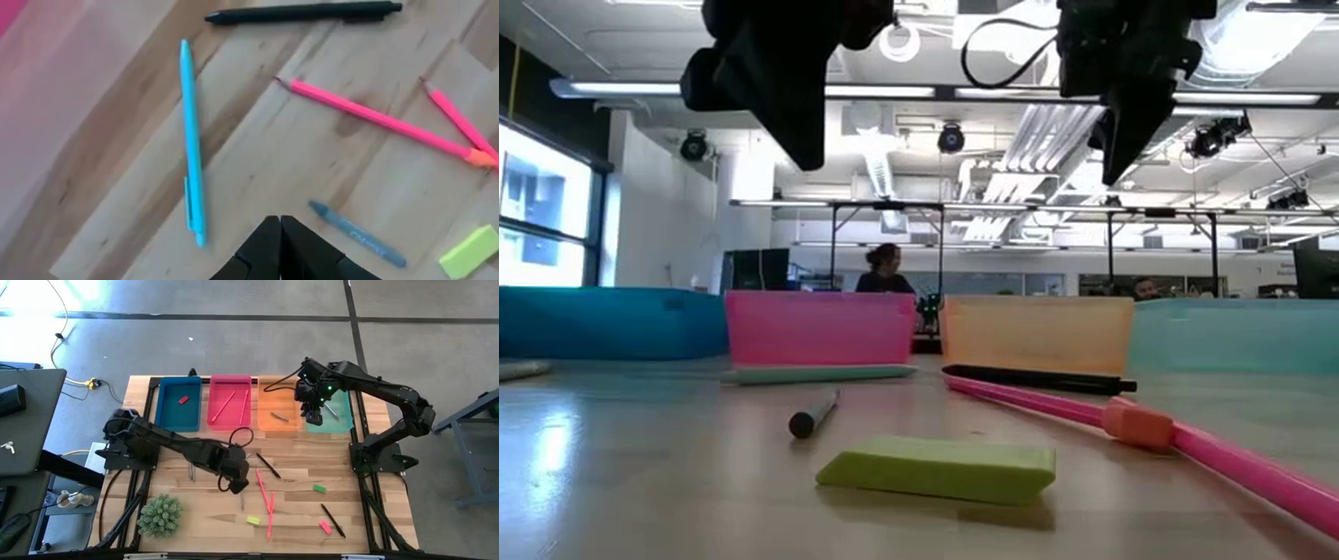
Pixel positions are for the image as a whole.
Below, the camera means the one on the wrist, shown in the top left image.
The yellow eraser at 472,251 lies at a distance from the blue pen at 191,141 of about 9.2 inches.
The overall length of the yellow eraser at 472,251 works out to 2.1 inches.
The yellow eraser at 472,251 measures 0.9 inches across.
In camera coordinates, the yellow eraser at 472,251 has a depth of 9.6 inches.
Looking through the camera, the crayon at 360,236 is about 9.3 inches away.
